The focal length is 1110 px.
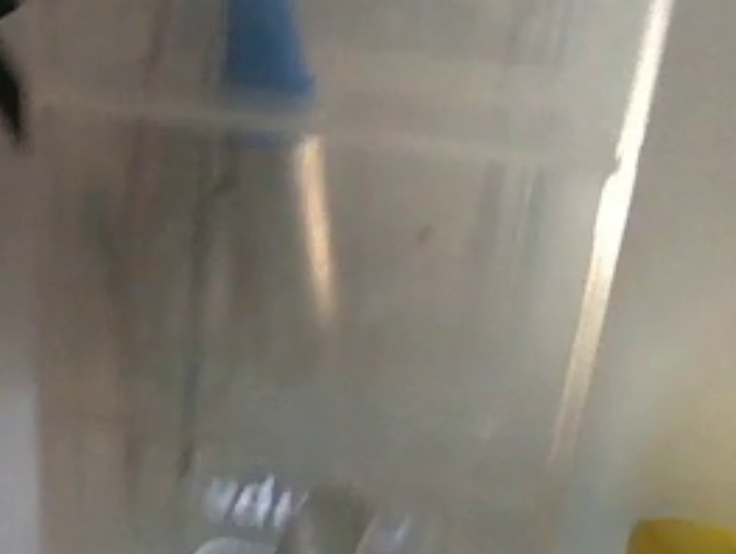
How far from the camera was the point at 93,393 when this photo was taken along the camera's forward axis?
10.0 centimetres

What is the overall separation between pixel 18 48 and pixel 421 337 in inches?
1.67

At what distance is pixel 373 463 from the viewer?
105mm

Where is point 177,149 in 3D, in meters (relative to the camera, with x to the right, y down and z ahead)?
(-0.015, -0.010, 0.088)

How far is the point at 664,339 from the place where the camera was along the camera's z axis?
96 millimetres

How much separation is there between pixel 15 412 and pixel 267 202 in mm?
36

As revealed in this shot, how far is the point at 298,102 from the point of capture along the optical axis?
3.37 inches

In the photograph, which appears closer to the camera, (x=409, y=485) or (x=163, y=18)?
(x=163, y=18)

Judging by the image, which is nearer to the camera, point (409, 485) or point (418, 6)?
point (418, 6)

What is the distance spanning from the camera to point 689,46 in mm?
84

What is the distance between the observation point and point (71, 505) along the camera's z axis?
107 millimetres

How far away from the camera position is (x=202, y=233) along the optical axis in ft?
0.298

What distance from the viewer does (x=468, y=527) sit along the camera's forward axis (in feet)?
0.353

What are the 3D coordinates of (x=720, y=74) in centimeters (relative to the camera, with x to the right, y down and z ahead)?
(2.6, -1.5, 8.5)

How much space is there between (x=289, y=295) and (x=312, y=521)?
0.026m

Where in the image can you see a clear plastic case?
(317, 339)
